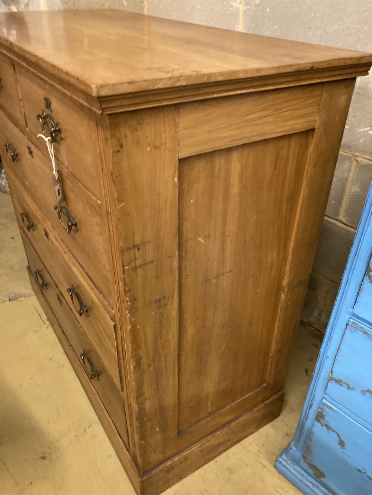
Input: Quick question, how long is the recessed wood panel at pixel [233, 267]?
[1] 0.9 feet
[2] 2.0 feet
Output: [2]
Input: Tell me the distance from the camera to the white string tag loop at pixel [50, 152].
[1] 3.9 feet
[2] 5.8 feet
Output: [1]
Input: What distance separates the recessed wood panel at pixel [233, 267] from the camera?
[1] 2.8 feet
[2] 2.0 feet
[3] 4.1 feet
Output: [3]
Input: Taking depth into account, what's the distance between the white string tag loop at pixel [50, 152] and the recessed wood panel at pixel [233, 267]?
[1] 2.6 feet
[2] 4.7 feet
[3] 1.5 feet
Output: [3]
